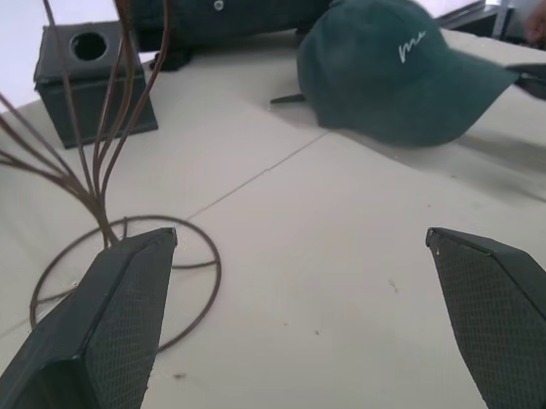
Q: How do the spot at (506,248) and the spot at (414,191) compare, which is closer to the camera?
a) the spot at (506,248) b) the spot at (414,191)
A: a) the spot at (506,248)
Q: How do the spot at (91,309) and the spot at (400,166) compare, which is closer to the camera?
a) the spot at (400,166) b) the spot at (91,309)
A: b) the spot at (91,309)
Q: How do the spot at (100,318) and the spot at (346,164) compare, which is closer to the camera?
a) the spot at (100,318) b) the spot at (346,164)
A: a) the spot at (100,318)
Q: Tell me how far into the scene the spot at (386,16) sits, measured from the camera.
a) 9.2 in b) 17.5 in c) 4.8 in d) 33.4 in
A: b) 17.5 in
